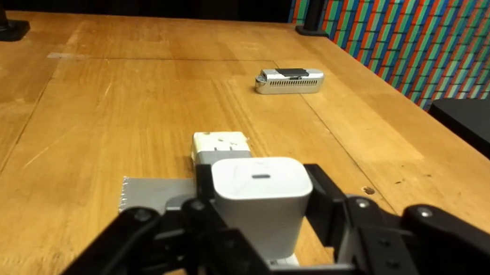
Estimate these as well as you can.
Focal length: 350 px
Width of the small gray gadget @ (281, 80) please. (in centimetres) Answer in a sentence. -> The true width of the small gray gadget @ (281, 80) is 3.0 cm.
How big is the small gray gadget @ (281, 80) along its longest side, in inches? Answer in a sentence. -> Judging from the image, the small gray gadget @ (281, 80) is about 3.4 in long.
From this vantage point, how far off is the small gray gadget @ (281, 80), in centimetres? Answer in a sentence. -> Looking through the camera, the small gray gadget @ (281, 80) is about 42.1 cm away.
